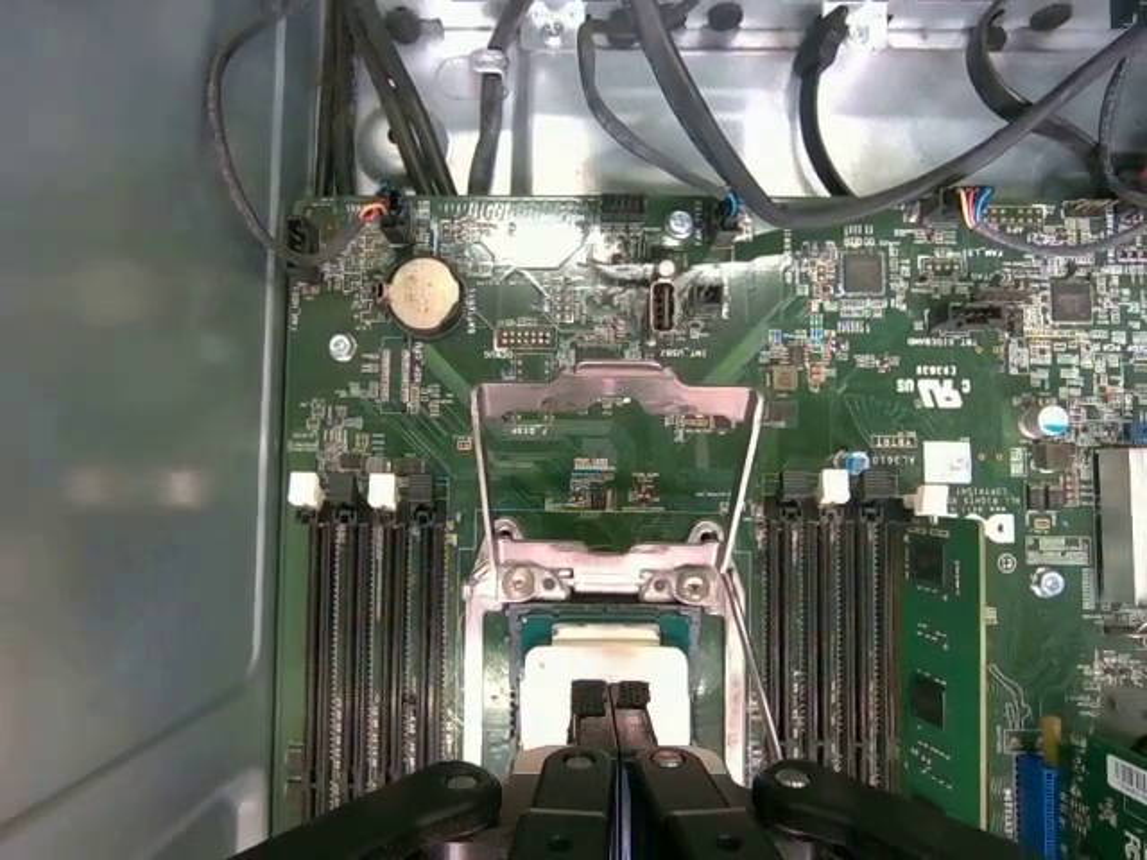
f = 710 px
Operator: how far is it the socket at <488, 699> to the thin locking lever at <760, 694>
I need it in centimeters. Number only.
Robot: 7.3
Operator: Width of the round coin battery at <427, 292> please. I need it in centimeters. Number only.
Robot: 2.4
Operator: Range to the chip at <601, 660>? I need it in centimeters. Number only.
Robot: 18.1
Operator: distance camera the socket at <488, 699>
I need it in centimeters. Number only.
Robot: 19.1
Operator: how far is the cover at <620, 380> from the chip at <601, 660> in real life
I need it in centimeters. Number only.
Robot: 7.4
